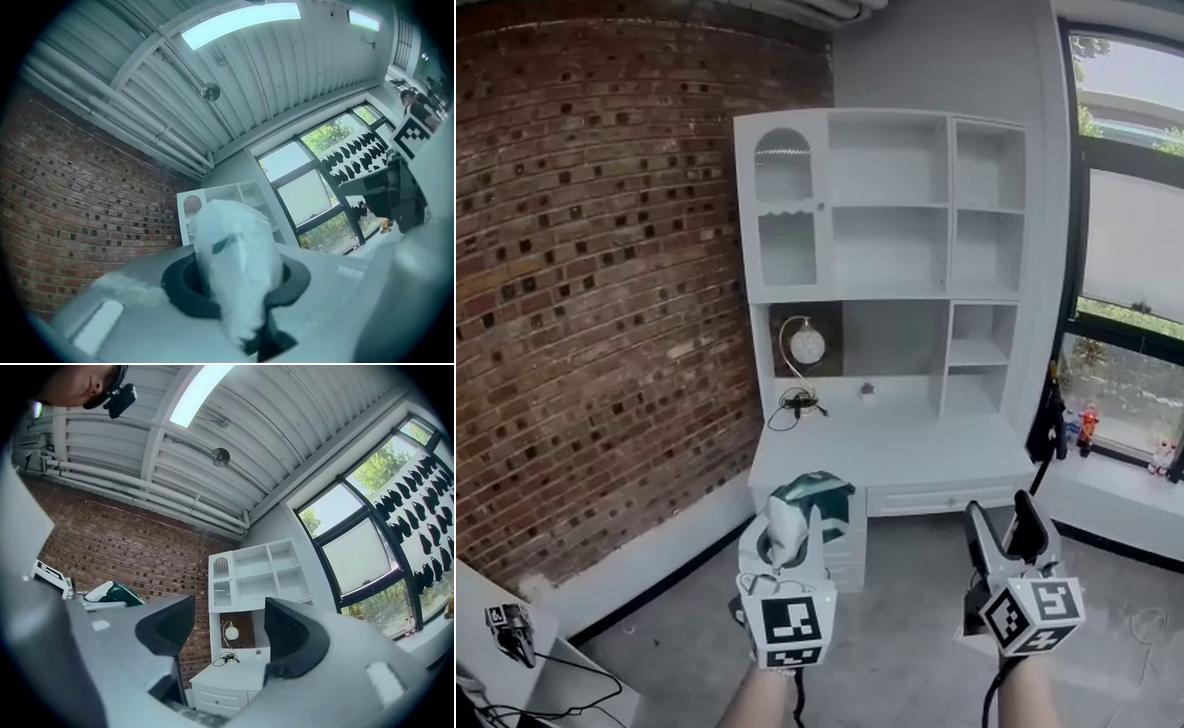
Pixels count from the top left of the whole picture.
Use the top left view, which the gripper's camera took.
* **viewer distance to the point at [156, 168] (meters):** 1.24
* **true distance the point at [191, 111] to the point at [311, 192] (meters):** 2.20
* **direct distance the point at [289, 223]–the point at [260, 205] (meters):** 0.69
* **the point at [306, 198] → the point at [156, 168] length (meters):** 2.28
* **which nearer the point at [191, 111] vs the point at [311, 192]:** point at [191, 111]
